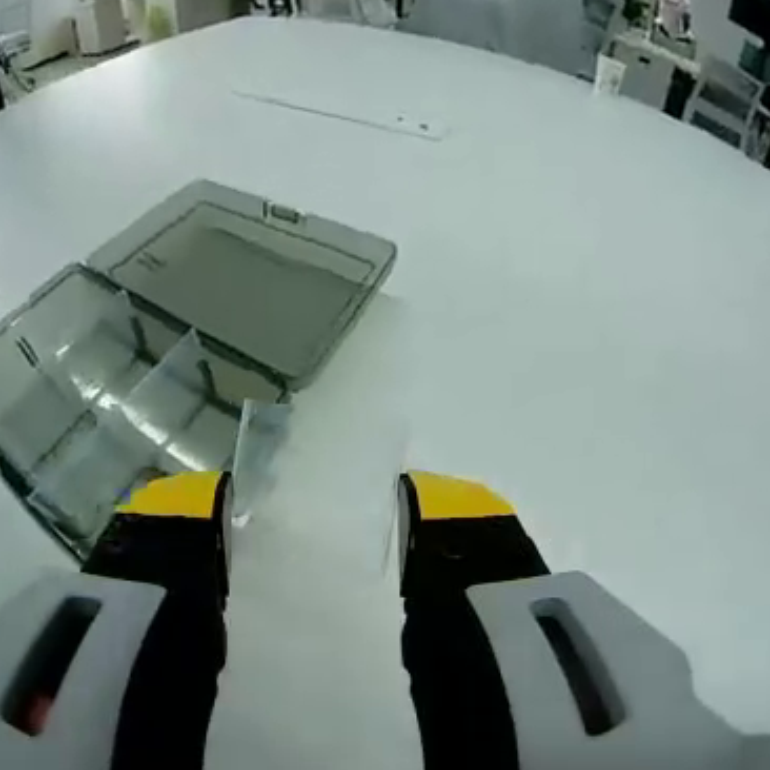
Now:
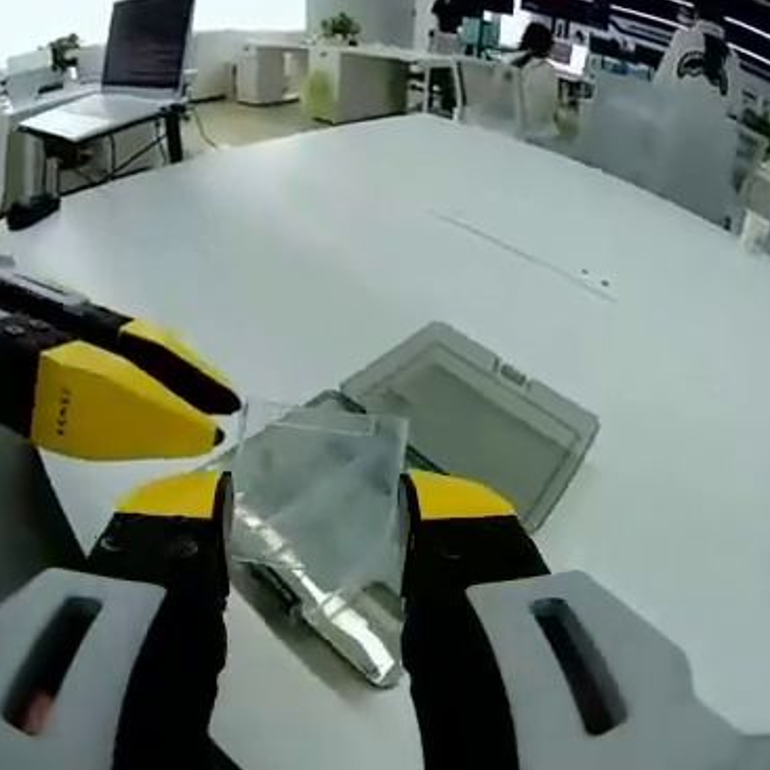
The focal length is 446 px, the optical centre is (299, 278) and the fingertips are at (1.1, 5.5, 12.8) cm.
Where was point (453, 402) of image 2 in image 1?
[224, 258]
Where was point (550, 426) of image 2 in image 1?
[337, 261]
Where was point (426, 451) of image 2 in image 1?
[175, 308]
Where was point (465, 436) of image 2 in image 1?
[239, 290]
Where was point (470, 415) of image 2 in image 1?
[245, 268]
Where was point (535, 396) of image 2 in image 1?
[314, 232]
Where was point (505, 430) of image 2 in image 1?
[289, 277]
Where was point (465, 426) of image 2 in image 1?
[239, 279]
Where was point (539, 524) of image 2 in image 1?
[319, 368]
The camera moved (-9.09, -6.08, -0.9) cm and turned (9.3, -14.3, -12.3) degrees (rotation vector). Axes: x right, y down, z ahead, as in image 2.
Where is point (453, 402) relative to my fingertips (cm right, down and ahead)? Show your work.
Same point in image 1: (224, 258)
Lens distortion: too large to triangulate
Estimated depth ≈ 29.8 cm
Right of the camera ≈ 11.0 cm
Down from the camera ≈ 9.0 cm
Offset = (right, down, depth) - fingertips = (11.0, 9.0, 29.8) - (1.1, 5.5, 12.8) = (9.9, 3.5, 17.0) cm
Between the fingers? no
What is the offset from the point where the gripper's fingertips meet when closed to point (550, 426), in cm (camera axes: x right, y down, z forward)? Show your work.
Same point in image 1: (337, 261)
Lens distortion: too large to triangulate
Estimated depth ≈ 27.3 cm
Right of the camera ≈ 18.1 cm
Down from the camera ≈ 10.7 cm
Offset = (right, down, depth) - fingertips = (18.1, 10.7, 27.3) - (1.1, 5.5, 12.8) = (17.0, 5.2, 14.5) cm
Between the fingers? no
